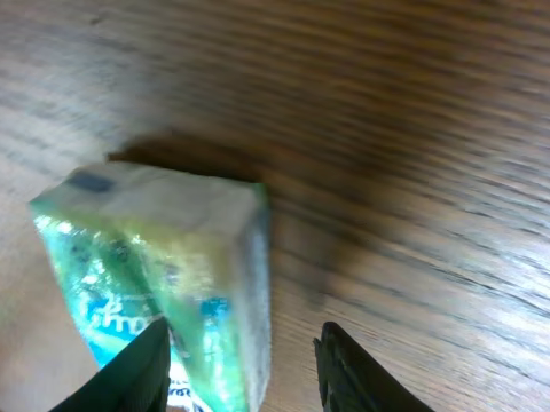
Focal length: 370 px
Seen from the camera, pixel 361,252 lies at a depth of 3.6 in.
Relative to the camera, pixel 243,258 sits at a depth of 3.1 in.
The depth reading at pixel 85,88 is 3.6 in.
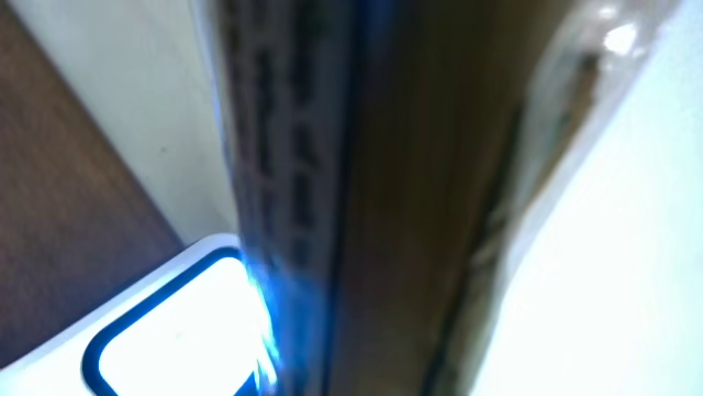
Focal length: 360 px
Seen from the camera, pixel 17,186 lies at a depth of 7.8 in.
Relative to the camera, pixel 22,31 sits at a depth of 9.0 in.
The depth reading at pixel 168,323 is 6.5 in.
